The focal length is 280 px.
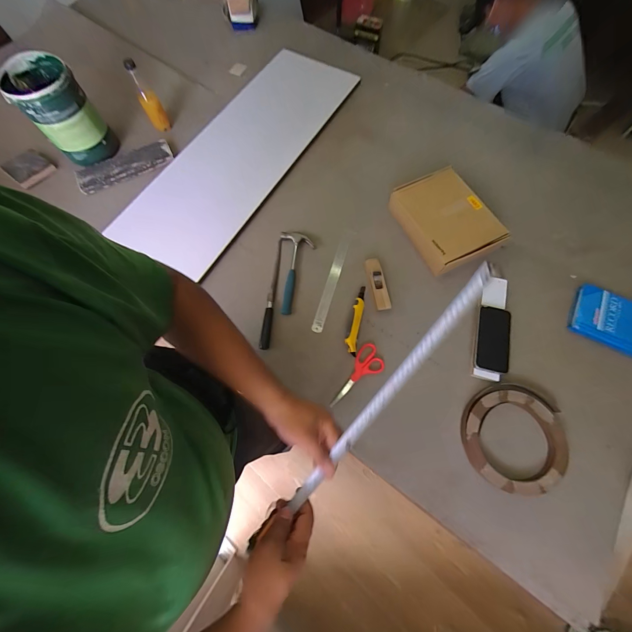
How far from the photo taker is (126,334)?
239mm

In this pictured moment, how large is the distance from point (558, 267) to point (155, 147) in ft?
4.230

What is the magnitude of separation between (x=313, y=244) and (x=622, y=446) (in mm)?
851

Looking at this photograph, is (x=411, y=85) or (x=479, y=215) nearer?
(x=479, y=215)

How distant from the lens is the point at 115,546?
205 mm

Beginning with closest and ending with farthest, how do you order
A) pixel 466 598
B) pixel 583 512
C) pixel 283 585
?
pixel 283 585 < pixel 583 512 < pixel 466 598

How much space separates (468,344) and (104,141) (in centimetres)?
125.0

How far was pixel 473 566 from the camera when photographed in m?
1.024

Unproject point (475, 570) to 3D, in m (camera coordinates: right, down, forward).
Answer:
(0.573, 0.917, 1.025)

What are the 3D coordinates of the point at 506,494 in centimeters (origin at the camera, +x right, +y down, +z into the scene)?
(40.3, 37.7, 60.2)

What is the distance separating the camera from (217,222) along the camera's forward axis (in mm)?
1352

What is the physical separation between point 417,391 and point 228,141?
1103 mm

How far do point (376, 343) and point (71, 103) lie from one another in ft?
3.542

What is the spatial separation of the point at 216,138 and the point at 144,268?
972 mm

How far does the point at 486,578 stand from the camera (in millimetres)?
1018

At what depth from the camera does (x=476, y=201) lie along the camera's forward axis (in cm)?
76.9

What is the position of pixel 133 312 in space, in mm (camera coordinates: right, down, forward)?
(-161, -3, 252)

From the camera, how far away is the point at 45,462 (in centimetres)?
16.3

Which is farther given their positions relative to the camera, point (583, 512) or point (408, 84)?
point (408, 84)

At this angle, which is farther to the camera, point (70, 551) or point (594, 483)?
point (594, 483)

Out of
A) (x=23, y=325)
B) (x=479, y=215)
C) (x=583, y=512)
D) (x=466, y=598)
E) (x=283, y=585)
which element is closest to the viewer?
(x=23, y=325)

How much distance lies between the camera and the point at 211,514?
0.318m

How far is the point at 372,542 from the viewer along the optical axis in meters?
1.059
